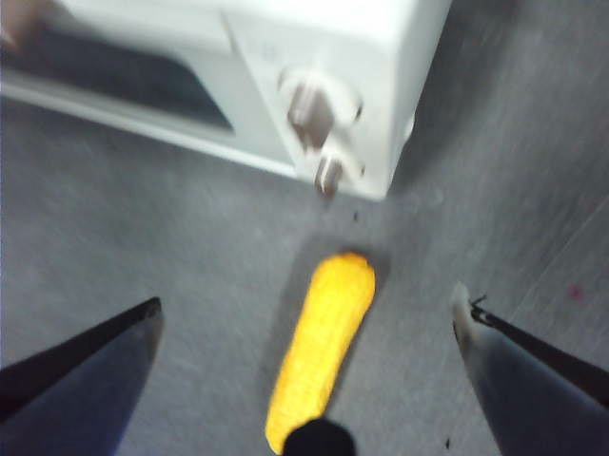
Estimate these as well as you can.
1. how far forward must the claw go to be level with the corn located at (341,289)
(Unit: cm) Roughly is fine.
13 centimetres.
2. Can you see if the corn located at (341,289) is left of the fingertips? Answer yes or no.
No.
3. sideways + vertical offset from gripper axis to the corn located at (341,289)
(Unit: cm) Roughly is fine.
Right 2 centimetres, down 7 centimetres.
